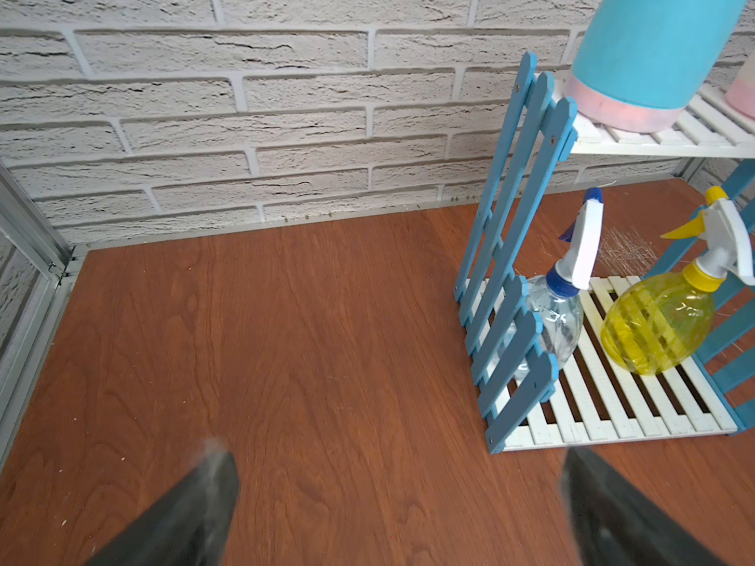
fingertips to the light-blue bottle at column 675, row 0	27 centimeters.
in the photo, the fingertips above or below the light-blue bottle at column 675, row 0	Below.
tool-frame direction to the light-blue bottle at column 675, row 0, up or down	Up.
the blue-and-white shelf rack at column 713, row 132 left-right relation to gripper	Right.
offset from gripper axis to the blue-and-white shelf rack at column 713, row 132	24 centimeters right and 5 centimeters up.
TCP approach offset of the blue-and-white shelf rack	22 centimeters.
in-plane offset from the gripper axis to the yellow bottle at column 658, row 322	28 centimeters right and 14 centimeters down.
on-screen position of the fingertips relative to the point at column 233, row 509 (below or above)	Above.
